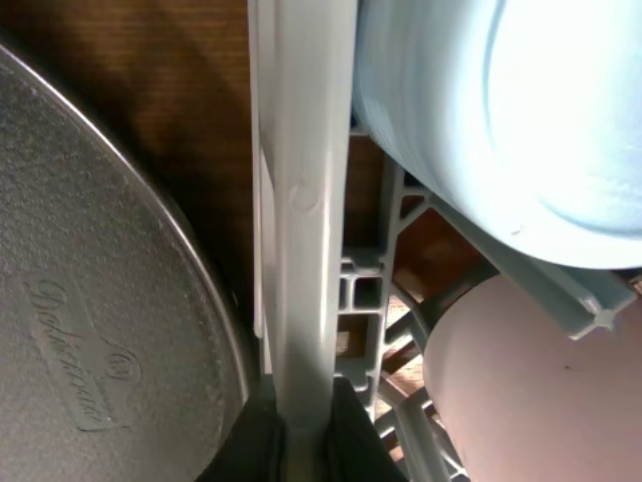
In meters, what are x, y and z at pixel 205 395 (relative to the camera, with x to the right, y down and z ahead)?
(-0.051, 0.068, 0.190)

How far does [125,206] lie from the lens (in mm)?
155

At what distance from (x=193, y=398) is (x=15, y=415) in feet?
0.26

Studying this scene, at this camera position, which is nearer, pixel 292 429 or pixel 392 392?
pixel 292 429

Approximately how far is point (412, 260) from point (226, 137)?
0.09 meters

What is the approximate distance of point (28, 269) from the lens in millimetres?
160

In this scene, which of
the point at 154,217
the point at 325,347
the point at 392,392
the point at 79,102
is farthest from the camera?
the point at 392,392

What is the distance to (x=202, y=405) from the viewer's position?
192 millimetres

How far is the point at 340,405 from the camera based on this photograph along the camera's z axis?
77 millimetres

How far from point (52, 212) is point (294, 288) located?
0.13m

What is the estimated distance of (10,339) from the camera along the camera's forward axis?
0.17 m

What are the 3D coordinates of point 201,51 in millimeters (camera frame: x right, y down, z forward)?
(-38, -60, 135)

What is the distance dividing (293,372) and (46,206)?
129mm

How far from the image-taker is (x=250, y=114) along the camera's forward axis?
145 mm

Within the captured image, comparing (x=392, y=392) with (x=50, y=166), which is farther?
(x=392, y=392)

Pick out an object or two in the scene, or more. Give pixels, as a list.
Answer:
- light-blue cup [573, 121]
- pinkish cup [547, 388]

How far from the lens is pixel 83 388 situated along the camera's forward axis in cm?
18.5

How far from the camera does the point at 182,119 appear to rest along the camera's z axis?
0.14 meters
